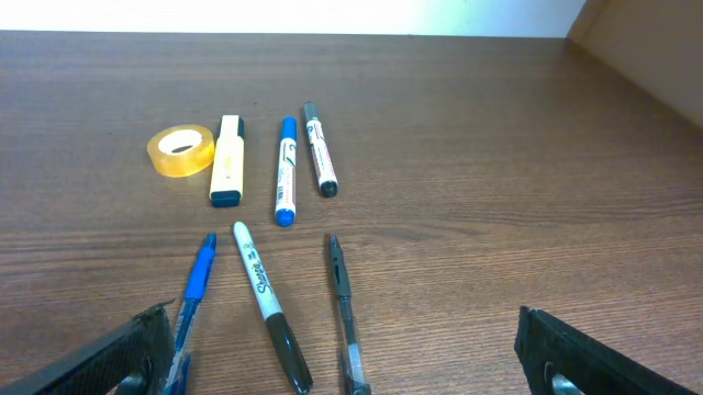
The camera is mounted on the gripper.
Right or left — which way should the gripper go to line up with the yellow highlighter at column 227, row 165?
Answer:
Left.
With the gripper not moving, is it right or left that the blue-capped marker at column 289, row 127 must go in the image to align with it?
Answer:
Right.
